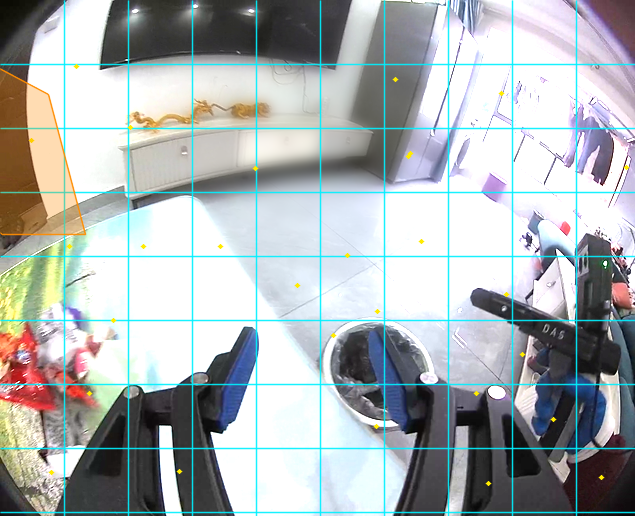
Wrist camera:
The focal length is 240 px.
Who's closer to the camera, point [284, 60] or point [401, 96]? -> Point [284, 60]
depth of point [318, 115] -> About 65.4 inches
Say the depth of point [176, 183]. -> About 42.2 inches
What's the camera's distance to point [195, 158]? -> About 41.3 inches
